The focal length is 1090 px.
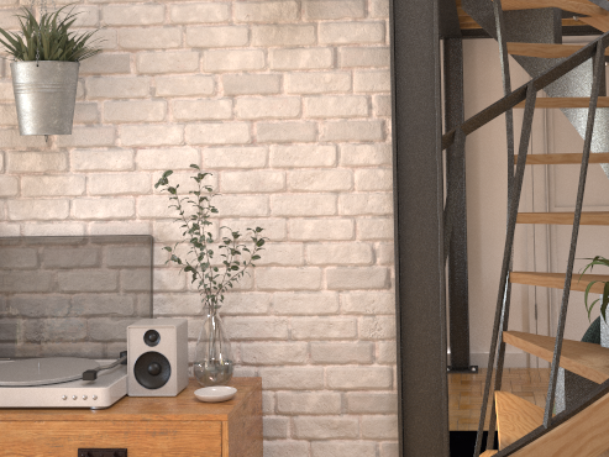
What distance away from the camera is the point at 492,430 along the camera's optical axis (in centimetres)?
431

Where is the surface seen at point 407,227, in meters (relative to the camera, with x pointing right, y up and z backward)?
(0.29, 0.00, -3.13)

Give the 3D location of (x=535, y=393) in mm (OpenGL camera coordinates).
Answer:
(1476, -1049, -7052)

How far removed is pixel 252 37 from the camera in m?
3.19

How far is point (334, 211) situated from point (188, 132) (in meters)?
0.49

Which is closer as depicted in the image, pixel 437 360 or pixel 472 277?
pixel 437 360

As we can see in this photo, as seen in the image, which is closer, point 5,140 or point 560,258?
point 5,140

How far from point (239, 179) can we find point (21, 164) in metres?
0.66

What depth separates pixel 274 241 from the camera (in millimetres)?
3231

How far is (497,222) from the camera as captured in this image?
307 inches

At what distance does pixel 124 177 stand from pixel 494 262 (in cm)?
493

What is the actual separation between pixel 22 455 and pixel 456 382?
4.88 meters

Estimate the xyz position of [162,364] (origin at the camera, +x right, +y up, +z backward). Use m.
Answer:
(-0.38, -0.36, -3.05)

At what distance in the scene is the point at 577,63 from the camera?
3.25 metres

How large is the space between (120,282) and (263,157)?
0.56 m

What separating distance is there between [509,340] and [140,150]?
67.5 inches

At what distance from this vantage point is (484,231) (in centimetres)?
782

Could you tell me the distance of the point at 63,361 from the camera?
3.21 m

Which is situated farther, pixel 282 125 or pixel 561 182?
pixel 561 182

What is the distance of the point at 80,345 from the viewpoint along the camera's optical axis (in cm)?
331

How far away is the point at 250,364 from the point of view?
3272 millimetres
